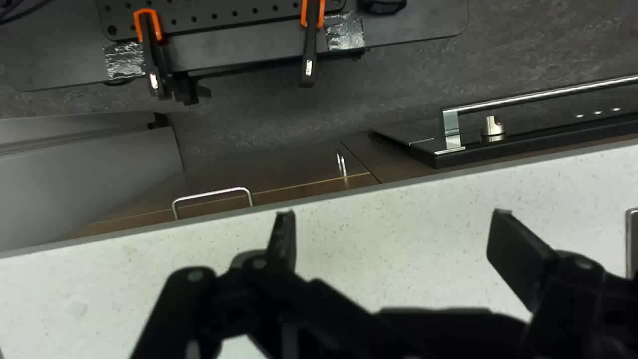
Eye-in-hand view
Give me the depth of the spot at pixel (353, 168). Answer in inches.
23.7 in
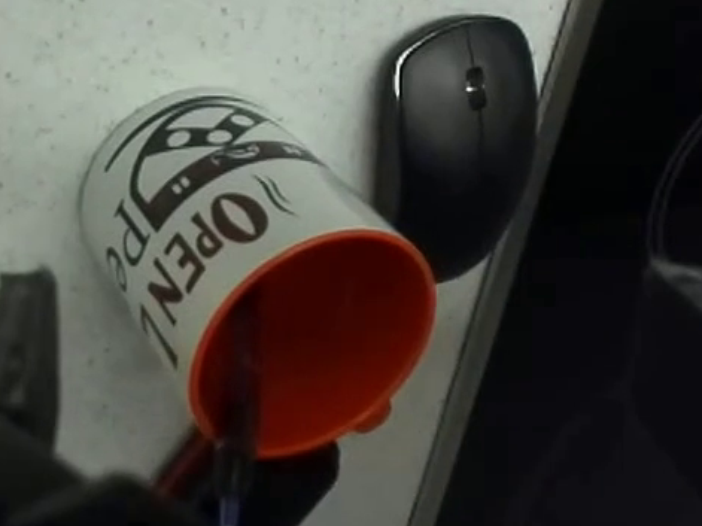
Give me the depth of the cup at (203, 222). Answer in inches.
12.5 in
